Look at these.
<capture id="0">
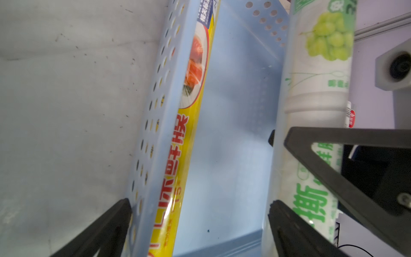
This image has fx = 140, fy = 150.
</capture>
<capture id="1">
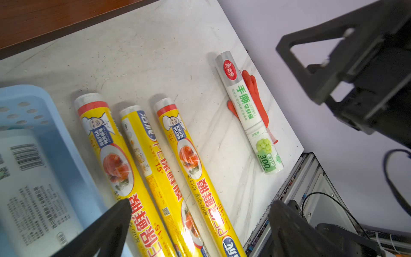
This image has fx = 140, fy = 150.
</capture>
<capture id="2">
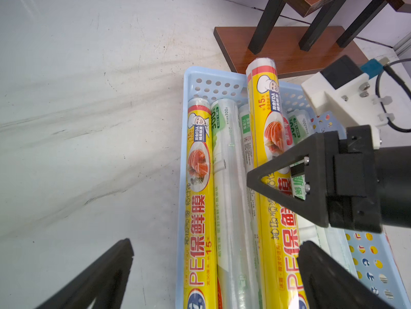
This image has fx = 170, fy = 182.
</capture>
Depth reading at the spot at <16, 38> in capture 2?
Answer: approximately 31.1 centimeters
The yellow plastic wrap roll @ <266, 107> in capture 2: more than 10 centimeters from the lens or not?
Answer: yes
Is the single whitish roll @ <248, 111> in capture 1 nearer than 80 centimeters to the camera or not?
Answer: yes
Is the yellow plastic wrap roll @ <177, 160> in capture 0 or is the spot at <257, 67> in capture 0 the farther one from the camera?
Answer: the spot at <257, 67> in capture 0
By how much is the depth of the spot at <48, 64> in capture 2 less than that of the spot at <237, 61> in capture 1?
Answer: 16.3 centimeters
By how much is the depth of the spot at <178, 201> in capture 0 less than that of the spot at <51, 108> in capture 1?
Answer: 3.3 centimeters
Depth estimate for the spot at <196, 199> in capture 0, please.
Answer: approximately 16.8 centimeters
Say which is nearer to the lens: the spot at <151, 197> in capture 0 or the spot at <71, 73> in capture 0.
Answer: the spot at <151, 197> in capture 0
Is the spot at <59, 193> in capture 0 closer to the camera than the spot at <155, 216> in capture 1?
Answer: yes
